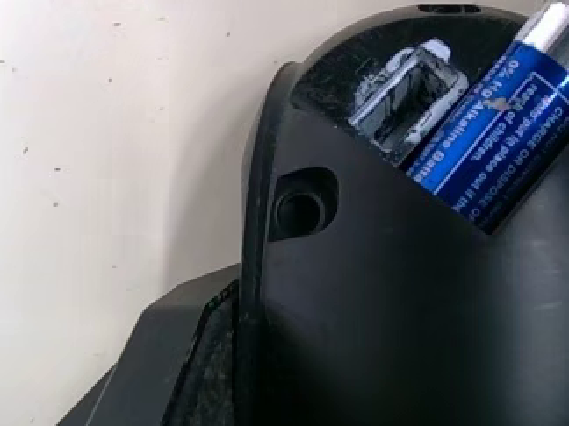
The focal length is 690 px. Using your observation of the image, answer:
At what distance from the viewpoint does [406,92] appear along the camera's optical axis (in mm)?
87

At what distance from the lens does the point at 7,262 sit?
0.117 m

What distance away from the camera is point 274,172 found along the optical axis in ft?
0.282

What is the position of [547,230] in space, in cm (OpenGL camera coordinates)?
(3.1, -0.2, -7.8)

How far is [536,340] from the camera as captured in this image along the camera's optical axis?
0.247 feet

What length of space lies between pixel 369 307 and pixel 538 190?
0.024 m

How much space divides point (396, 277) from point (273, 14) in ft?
0.196

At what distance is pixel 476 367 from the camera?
0.075m

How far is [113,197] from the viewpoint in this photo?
117mm

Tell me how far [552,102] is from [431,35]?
0.019 metres

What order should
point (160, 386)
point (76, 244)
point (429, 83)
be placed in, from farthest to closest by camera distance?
point (76, 244), point (429, 83), point (160, 386)

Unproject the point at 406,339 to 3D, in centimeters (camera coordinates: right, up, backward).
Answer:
(1.4, -1.4, -7.7)

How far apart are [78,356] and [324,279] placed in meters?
0.049

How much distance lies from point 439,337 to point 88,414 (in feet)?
0.121

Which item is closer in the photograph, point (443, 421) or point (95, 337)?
point (443, 421)

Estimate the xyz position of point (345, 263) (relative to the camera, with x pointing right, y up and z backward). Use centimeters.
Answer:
(0.7, -0.6, -8.1)

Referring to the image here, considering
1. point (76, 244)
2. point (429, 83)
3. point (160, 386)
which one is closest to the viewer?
point (160, 386)

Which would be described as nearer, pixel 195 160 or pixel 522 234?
pixel 522 234

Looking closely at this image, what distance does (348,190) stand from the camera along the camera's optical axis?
8.3 cm

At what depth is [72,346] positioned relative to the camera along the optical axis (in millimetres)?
112

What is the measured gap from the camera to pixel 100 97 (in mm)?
122

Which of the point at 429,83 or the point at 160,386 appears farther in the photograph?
the point at 429,83

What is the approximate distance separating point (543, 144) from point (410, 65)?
0.066 feet
